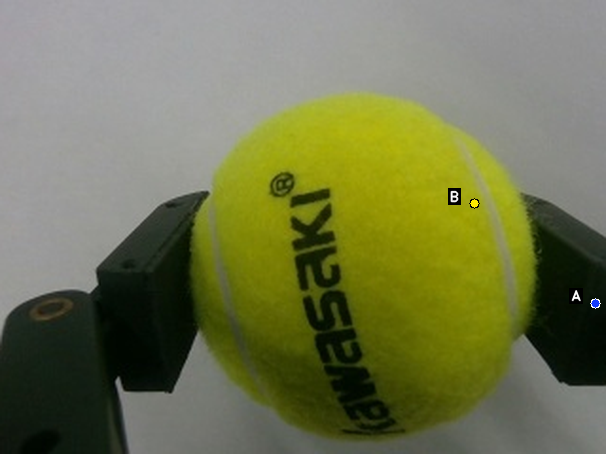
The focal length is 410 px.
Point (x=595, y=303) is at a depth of 7.0 centimeters.
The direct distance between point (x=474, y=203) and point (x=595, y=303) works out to 2.9 centimeters.
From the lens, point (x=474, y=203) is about 6.6 centimeters away.
